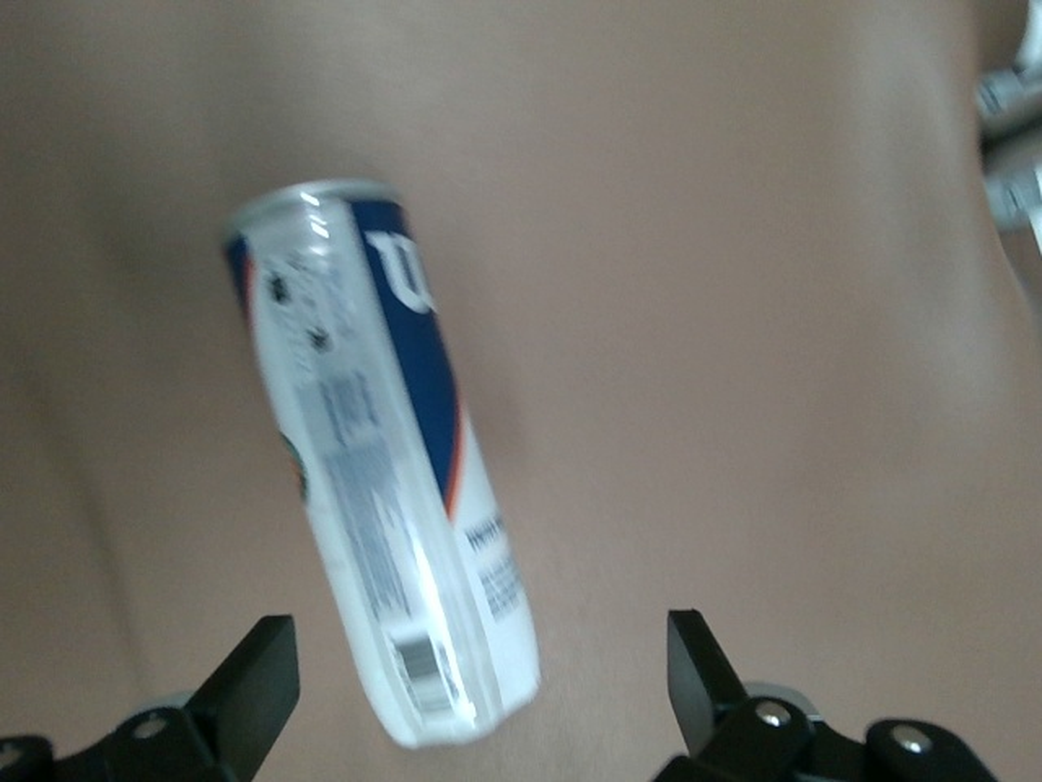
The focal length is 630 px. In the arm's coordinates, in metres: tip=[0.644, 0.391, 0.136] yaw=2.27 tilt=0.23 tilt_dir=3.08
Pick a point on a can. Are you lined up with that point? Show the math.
Can: pixel (385, 458)
Spot straight below the gripper: (469, 578)
Offset right in the image ≈ -0.027 m
Offset up in the image ≈ 0.041 m
Image right, in the arm's axes = (cos(yaw), sin(yaw)) = (cos(2.27), sin(2.27)) = (-0.644, 0.765)
Image up, in the arm's axes = (-sin(yaw), cos(yaw)) = (-0.765, -0.644)
Move = offset right × image right + offset up × image up = -0.027 × (-0.644, 0.765) + 0.041 × (-0.765, -0.644) = (-0.014, -0.047) m
Goal = tip + move = (0.644, 0.391) + (-0.014, -0.047) = (0.630, 0.344) m
Distance to move = √((-0.014)² + (-0.047)²) = 0.049 m
Lined up (within 0.02 m)? 0.049 ≥ 0.02, so no
